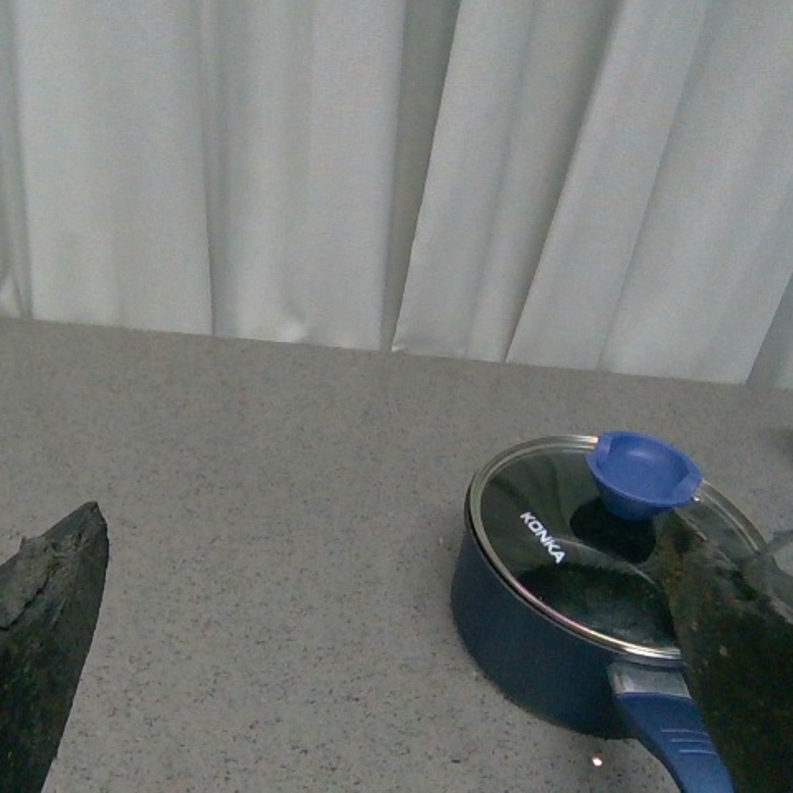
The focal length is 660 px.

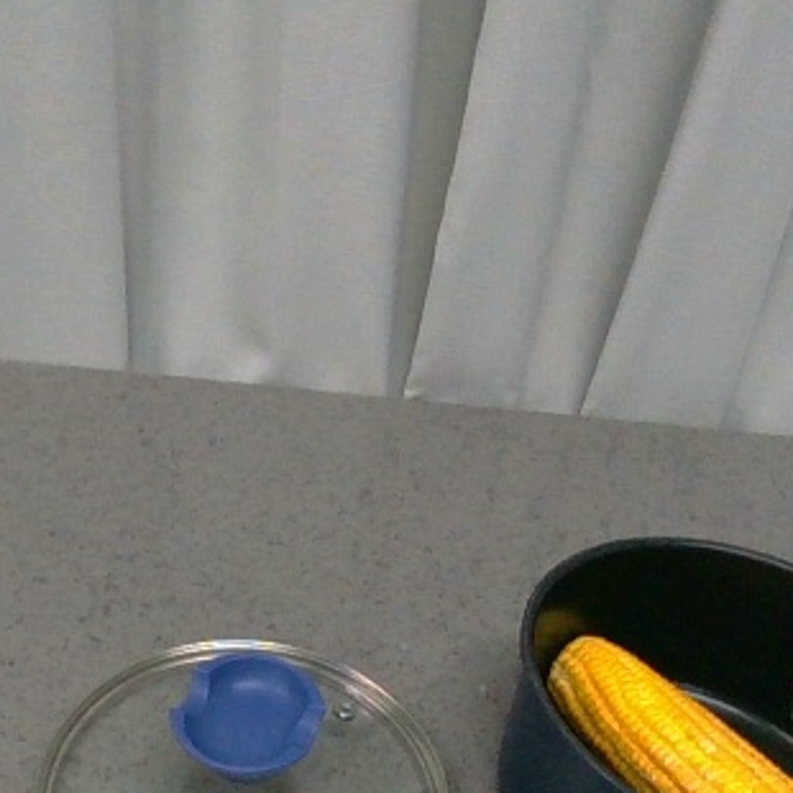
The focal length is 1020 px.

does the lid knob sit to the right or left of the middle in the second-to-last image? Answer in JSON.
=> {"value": "right"}
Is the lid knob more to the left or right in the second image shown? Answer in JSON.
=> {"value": "left"}
